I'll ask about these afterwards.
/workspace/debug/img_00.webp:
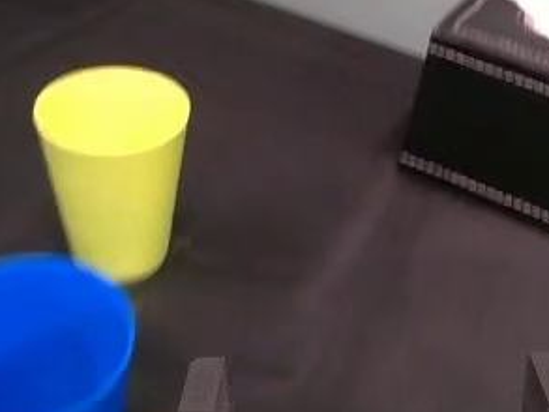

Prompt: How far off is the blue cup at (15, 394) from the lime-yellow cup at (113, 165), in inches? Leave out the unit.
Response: 3.5

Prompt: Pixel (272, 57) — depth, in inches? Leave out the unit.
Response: 20.8

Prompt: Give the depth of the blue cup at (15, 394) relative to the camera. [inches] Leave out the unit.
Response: 10.7

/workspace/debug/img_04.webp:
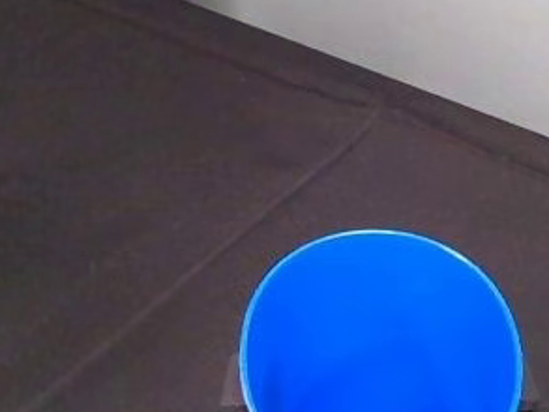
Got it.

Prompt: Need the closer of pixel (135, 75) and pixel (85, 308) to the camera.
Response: pixel (85, 308)

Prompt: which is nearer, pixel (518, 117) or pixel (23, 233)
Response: pixel (23, 233)

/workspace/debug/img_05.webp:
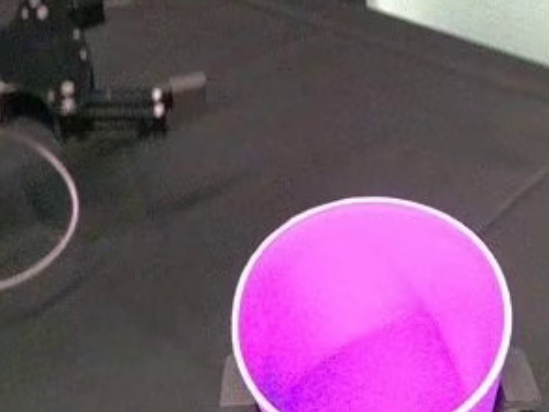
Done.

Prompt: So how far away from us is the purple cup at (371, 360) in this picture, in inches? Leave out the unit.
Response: 8.0

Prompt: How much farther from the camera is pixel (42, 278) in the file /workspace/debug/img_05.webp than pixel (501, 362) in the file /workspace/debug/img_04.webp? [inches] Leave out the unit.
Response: 10.6

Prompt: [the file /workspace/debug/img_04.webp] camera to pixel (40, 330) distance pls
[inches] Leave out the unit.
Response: 14.3

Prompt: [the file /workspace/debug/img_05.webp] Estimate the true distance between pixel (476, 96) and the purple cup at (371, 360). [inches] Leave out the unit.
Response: 14.4

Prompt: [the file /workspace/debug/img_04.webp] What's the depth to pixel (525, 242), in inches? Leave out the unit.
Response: 15.1

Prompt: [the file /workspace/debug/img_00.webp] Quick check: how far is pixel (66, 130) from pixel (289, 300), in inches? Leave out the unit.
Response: 5.0

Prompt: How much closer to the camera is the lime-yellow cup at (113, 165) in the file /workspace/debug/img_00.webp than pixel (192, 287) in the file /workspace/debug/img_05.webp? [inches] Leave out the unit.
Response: 4.5

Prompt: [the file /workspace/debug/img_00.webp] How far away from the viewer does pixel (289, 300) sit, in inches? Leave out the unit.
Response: 13.9

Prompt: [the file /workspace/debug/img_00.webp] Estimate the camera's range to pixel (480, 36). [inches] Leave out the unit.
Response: 14.8

